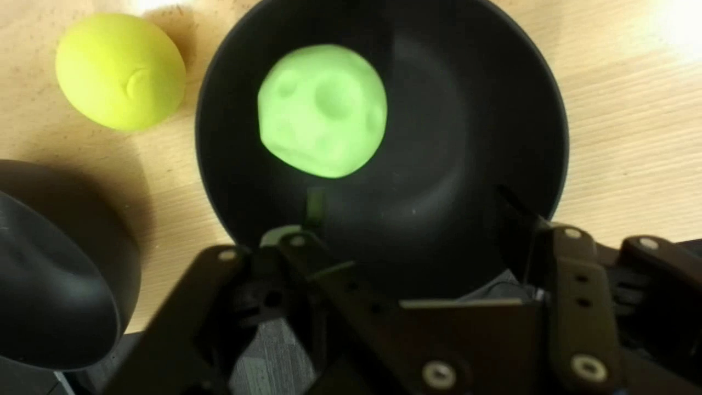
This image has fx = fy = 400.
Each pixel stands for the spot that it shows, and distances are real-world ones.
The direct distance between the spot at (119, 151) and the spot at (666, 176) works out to 34 centimeters.
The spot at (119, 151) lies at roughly 28 centimeters from the camera.
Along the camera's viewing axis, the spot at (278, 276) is 11 centimeters out.
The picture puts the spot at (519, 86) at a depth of 18 centimeters.
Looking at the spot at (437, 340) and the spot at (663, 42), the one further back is the spot at (663, 42).
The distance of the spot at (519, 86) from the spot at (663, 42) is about 9 centimeters.
